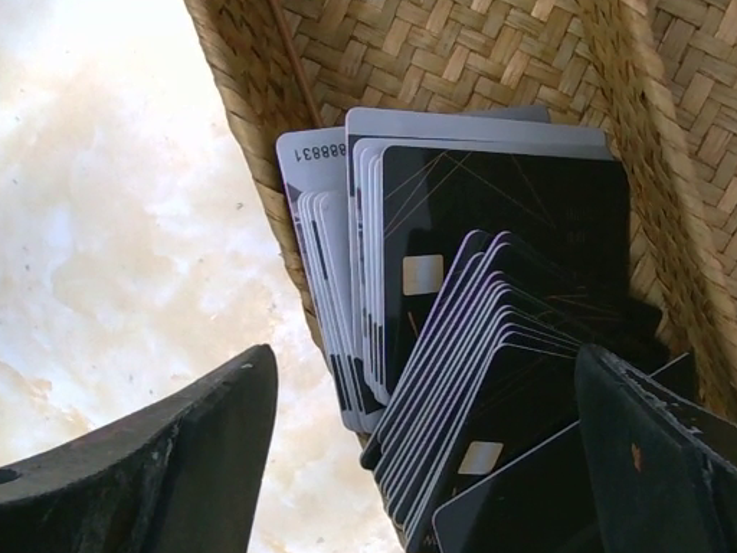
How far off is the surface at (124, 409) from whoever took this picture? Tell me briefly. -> Maybe 22.7 cm.
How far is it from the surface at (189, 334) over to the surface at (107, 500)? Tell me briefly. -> The distance is about 14.5 cm.
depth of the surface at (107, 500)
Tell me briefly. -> Close to 7.4 cm.
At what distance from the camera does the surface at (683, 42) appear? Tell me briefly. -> The depth is 16.4 cm.
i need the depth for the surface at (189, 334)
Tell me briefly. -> Around 21.7 cm.
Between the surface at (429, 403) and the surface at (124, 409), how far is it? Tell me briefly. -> Roughly 13.6 cm in a straight line.
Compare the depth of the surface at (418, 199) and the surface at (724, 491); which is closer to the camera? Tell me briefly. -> Going with the surface at (724, 491).
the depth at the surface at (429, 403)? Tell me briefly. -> I'd say 13.3 cm.
